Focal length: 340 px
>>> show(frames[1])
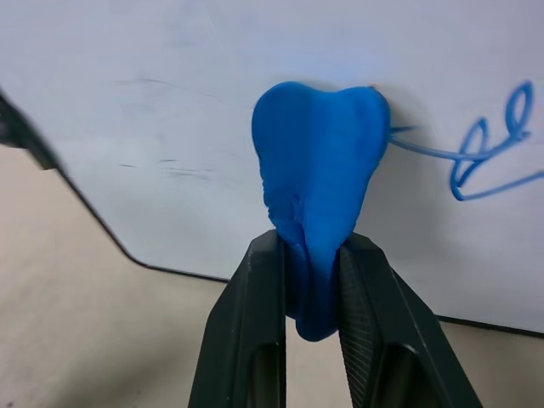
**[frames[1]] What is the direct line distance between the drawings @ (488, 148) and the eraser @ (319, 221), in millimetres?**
approx. 54 millimetres

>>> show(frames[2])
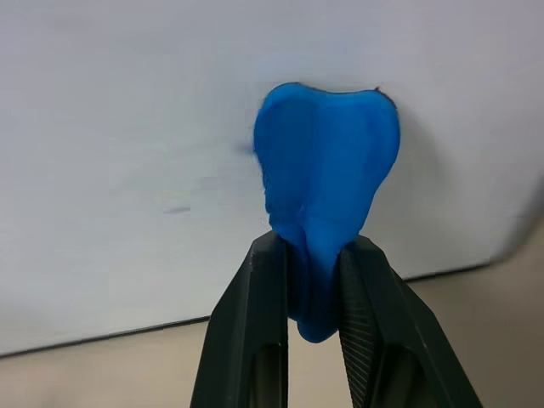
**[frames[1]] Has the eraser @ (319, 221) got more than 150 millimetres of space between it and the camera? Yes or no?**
no

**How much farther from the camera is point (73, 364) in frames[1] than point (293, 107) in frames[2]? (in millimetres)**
105 millimetres

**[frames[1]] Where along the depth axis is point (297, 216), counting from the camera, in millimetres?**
approx. 89 millimetres

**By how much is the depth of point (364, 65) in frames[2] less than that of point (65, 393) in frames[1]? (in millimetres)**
95 millimetres

